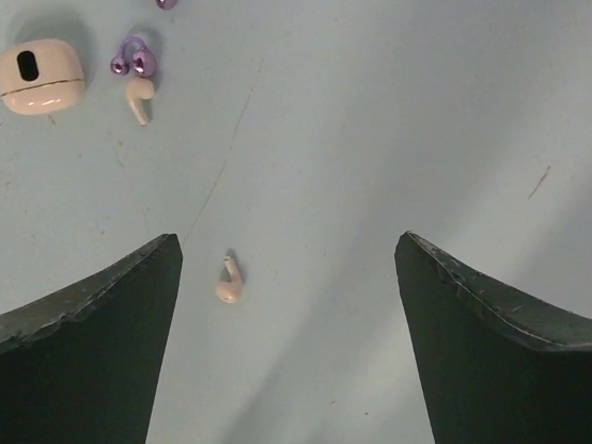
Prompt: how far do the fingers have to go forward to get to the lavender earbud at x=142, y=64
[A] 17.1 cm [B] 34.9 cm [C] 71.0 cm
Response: [A]

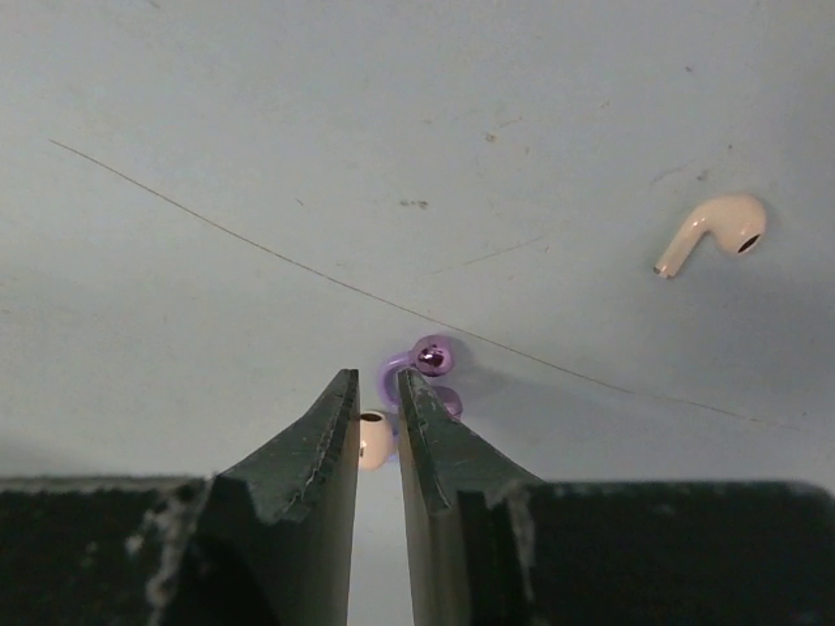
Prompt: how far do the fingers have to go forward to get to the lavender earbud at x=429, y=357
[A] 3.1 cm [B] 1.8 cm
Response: [B]

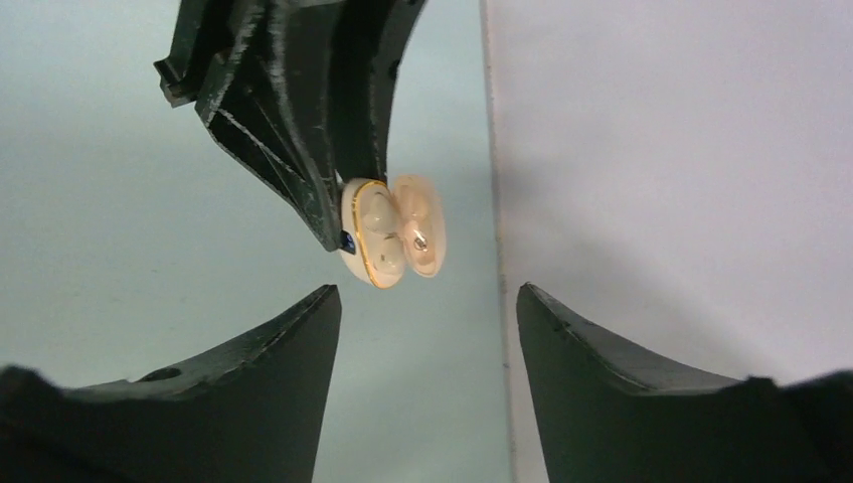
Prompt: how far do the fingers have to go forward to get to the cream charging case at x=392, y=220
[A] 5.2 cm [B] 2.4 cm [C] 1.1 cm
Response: [A]

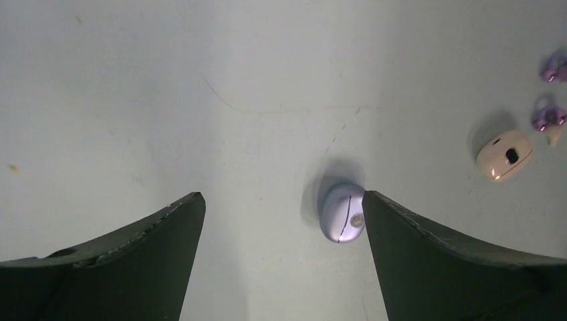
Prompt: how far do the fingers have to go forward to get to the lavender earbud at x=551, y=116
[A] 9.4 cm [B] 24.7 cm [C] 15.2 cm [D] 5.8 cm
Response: [C]

